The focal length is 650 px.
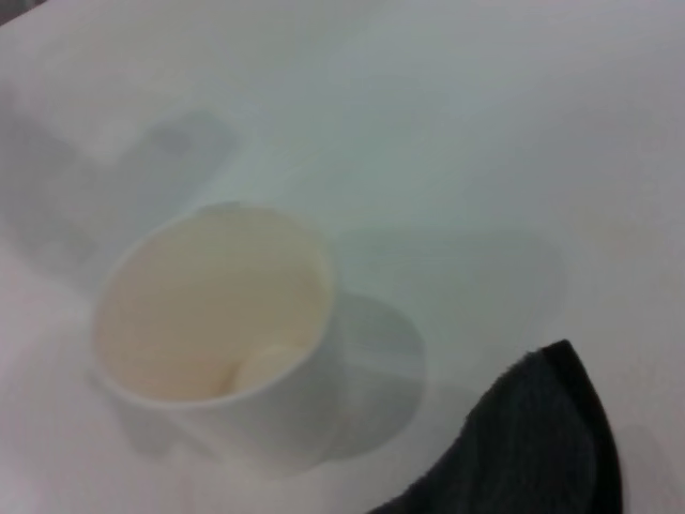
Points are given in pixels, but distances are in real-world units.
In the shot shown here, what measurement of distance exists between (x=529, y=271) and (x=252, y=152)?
0.164 metres

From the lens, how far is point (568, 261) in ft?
0.921

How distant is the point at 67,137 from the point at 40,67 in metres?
0.086

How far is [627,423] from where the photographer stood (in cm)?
23.7

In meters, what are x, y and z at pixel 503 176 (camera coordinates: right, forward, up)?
(0.074, 0.315, 0.040)

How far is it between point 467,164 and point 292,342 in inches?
5.01

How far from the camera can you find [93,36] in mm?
453

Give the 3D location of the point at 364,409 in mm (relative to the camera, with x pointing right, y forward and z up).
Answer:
(6, 257, -60)

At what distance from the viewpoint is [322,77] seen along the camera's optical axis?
383 millimetres

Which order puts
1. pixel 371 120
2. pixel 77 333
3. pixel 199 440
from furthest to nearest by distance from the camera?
1. pixel 371 120
2. pixel 77 333
3. pixel 199 440

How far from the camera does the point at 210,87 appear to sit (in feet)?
1.300

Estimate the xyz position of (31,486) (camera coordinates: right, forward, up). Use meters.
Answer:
(-0.128, 0.264, -0.092)

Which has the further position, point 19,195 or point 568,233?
point 19,195

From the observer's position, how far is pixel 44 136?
0.397 meters

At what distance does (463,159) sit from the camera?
0.326 m

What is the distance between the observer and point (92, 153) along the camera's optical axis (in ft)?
1.244

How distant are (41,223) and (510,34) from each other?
28.1cm

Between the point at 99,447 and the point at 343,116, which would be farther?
the point at 343,116

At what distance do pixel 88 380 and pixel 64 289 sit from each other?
5.7 centimetres

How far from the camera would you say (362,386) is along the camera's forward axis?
26.3 cm

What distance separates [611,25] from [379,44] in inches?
5.15

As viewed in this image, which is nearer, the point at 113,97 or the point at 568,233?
the point at 568,233

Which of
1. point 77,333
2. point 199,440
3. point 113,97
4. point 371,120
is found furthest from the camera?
point 113,97
